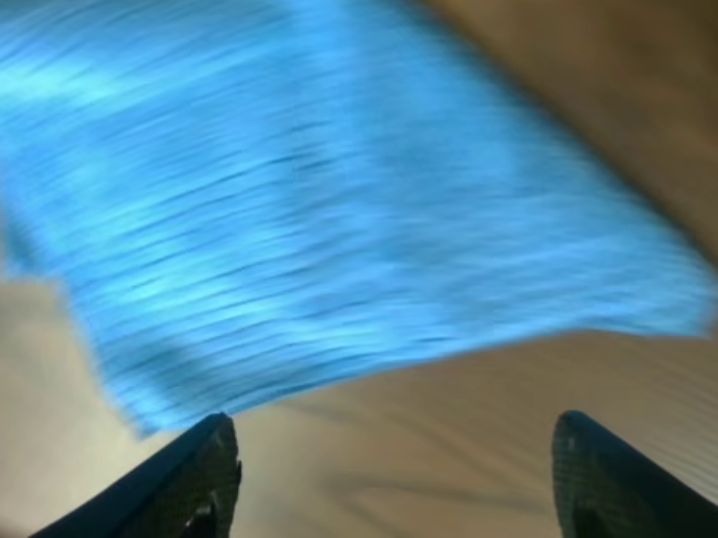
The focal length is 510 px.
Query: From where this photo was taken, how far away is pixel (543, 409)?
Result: 9.3 inches.
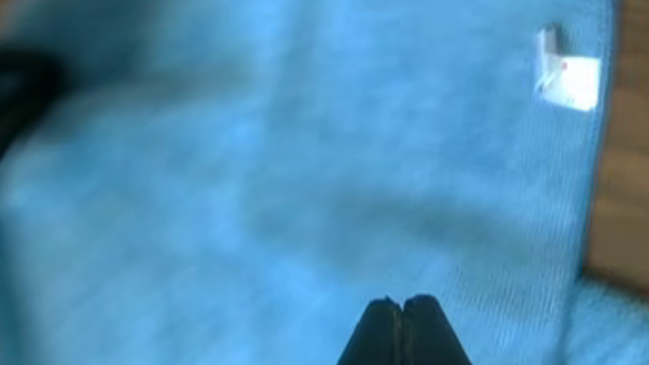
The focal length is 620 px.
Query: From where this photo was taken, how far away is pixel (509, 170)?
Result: 9.8 inches.
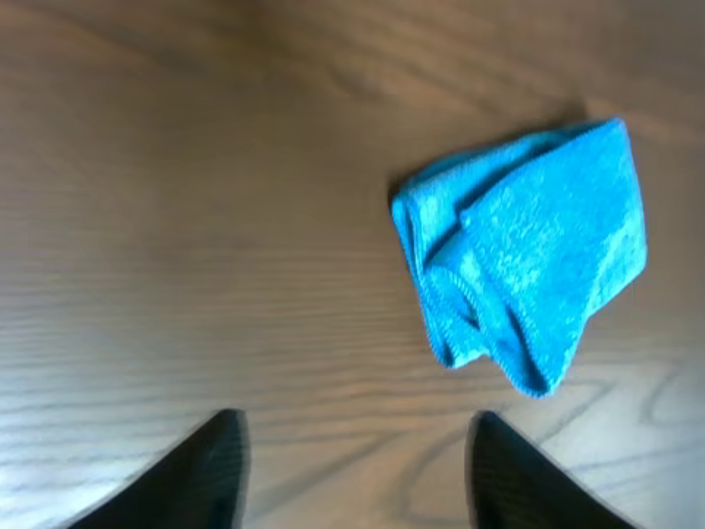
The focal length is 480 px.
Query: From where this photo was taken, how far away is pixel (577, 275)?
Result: 9.9 inches.
